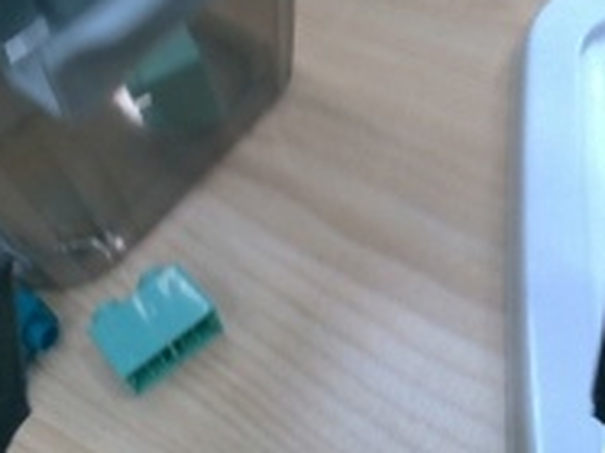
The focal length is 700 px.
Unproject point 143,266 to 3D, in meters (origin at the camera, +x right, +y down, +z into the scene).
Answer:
(-0.049, 0.013, 0.214)

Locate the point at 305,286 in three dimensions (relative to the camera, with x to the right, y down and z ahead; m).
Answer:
(0.000, 0.018, 0.206)

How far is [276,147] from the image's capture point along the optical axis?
0.769ft

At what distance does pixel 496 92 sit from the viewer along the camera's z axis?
24.1 cm

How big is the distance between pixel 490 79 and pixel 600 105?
36 mm

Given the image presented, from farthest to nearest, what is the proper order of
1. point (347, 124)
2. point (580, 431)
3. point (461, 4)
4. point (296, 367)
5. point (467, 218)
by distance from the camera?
1. point (461, 4)
2. point (347, 124)
3. point (467, 218)
4. point (296, 367)
5. point (580, 431)

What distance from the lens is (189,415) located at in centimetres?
18.7

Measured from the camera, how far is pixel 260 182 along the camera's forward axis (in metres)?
0.23

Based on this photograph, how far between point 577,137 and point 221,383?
0.418 feet

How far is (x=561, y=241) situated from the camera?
0.648 ft

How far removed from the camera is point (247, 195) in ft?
0.74

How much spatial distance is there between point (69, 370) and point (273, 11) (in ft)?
0.39

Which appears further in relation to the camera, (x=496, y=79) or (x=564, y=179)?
(x=496, y=79)

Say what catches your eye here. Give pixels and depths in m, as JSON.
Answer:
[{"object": "teal brick", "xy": [156, 325], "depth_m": 0.186}, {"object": "blue brick", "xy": [40, 328], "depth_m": 0.192}]

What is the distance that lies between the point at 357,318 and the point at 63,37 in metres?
0.12

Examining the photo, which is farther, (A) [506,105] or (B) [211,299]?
(A) [506,105]

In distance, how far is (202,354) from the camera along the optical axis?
0.645 ft

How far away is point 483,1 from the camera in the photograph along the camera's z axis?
263mm
